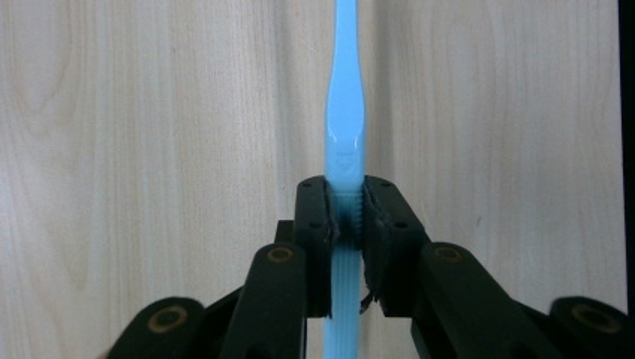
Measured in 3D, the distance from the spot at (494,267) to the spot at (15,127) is 9.1in.
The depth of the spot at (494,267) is 5.5in.
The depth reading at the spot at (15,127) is 6.1in.
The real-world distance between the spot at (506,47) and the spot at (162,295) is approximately 7.4in.
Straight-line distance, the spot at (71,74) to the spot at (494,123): 7.6in.
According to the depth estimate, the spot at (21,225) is 6.2in from the camera.
